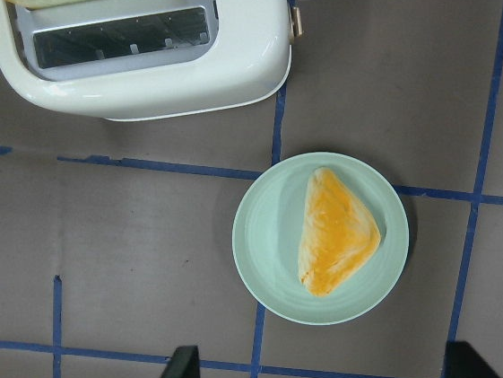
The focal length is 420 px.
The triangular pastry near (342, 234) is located 28.6 cm from the end effector's fingertips.
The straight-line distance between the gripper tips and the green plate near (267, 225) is 32.5 cm.
